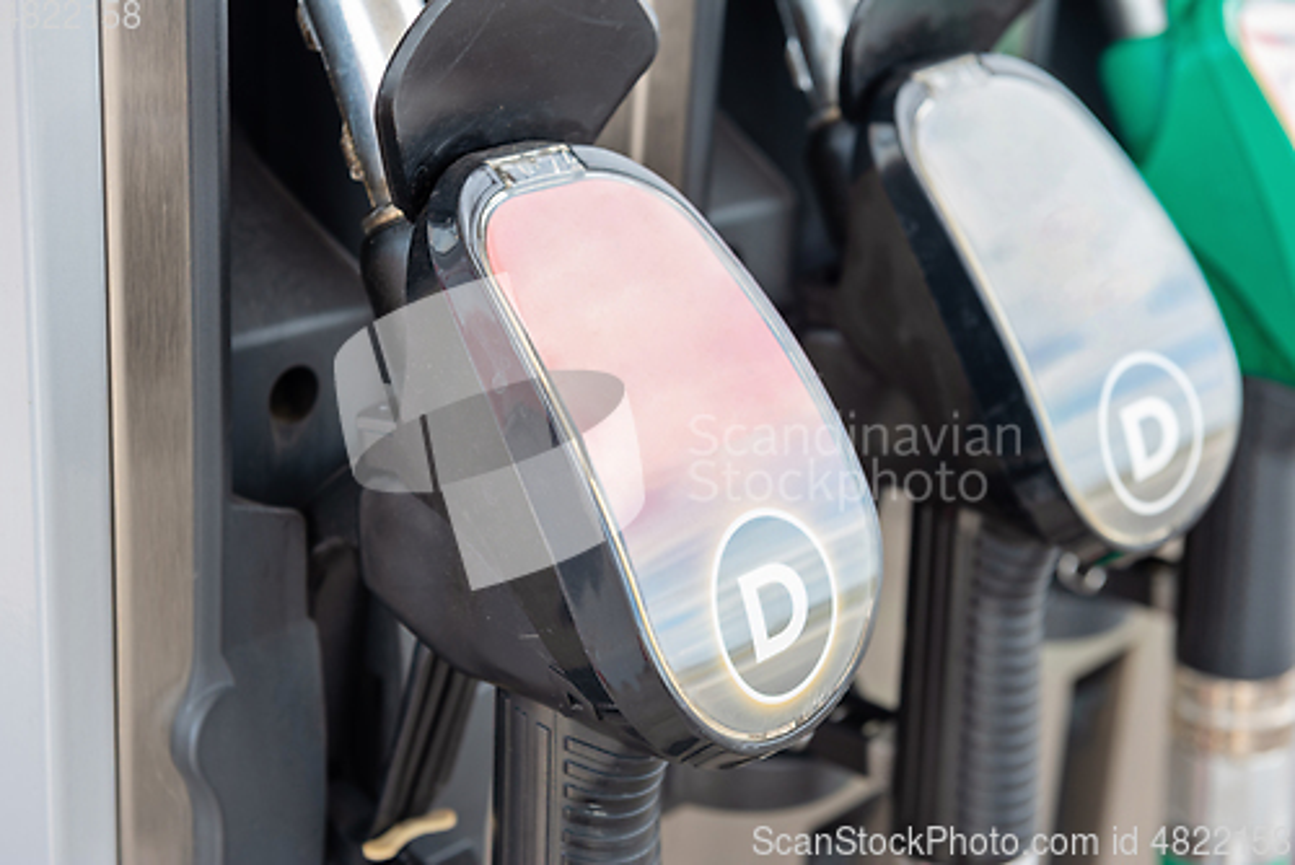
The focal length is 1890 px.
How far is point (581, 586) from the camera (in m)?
0.512
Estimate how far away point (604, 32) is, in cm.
55.8
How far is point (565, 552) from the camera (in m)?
0.512
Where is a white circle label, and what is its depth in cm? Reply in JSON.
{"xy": [1151, 431], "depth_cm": 64.6}
